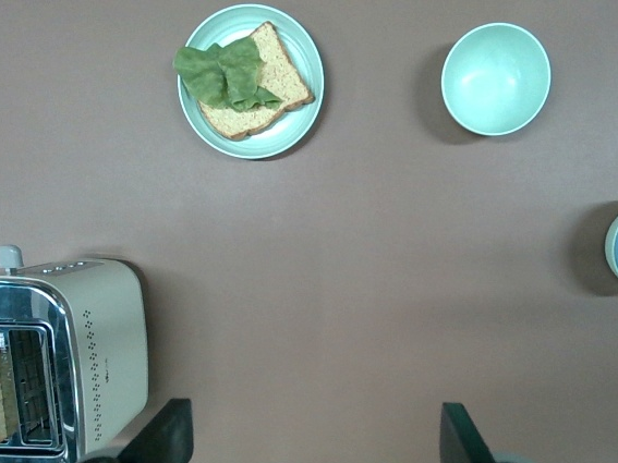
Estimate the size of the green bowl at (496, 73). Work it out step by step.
Physical size ≈ 13.2 cm
Opposite edges: (496, 23), (496, 134)
Size in pixels = 134 − 23 = 111 px
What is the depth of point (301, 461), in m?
0.668
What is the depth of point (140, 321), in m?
0.611
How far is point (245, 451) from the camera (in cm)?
67.1
